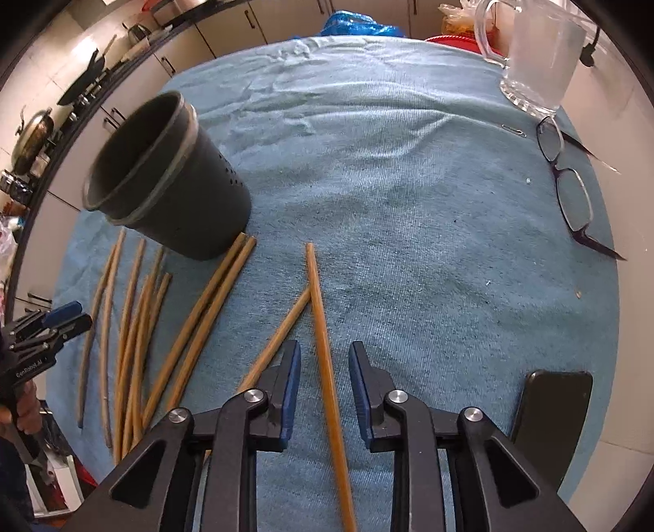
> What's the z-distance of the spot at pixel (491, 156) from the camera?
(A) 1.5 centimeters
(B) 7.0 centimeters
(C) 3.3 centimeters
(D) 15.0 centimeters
(D)
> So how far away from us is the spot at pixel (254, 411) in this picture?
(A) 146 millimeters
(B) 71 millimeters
(B)
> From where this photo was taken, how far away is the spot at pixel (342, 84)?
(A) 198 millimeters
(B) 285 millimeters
(A)
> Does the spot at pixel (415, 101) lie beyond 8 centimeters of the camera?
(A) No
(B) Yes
(B)
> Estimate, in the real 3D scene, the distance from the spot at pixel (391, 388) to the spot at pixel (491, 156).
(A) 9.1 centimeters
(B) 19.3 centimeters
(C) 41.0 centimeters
(B)
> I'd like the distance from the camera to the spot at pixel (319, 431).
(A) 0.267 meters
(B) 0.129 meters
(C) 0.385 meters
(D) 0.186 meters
(B)
